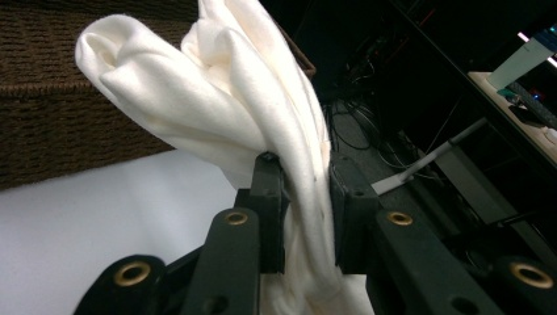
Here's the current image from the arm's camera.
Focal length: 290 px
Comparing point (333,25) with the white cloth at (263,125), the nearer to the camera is the white cloth at (263,125).
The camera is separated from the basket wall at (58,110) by 0.217 m.
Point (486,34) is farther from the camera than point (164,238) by 0.947 m.
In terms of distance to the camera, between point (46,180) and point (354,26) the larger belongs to point (354,26).
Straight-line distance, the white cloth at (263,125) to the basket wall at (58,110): 0.207 m.
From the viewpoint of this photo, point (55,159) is 0.256 m away.
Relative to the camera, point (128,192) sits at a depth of 0.303 m.
